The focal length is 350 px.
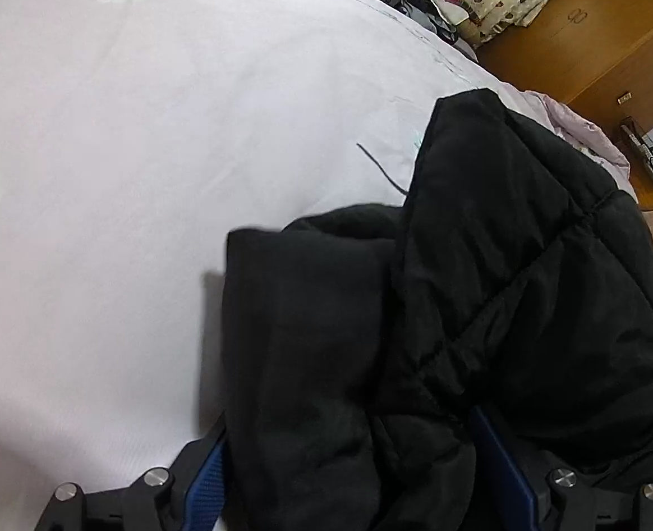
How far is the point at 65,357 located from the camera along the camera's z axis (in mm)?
71

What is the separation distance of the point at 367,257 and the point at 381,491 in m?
0.07

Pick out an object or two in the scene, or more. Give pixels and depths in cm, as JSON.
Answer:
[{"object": "black quilted jacket", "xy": [501, 321], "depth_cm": 9.4}, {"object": "floral bedsheet", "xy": [136, 181], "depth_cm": 10.9}]

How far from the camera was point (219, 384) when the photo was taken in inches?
3.66

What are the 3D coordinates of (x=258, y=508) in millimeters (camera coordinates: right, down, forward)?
(-19, 60, 70)

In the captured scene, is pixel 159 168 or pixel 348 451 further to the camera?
pixel 159 168

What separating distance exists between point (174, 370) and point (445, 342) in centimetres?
7.8

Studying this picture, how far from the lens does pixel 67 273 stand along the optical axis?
3.18 inches

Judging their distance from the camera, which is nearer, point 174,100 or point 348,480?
point 348,480

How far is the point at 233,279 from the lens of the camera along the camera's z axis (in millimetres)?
95

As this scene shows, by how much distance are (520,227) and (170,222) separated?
0.11 metres

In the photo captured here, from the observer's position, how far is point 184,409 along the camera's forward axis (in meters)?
0.08

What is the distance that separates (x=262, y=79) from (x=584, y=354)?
0.21 metres

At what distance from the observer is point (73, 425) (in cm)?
6.3

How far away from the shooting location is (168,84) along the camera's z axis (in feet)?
0.46

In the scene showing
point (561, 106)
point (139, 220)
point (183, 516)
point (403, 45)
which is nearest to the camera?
point (183, 516)

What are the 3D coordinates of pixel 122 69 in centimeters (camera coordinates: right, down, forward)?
(-10.2, -10.0, 12.9)

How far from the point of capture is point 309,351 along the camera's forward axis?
88 mm
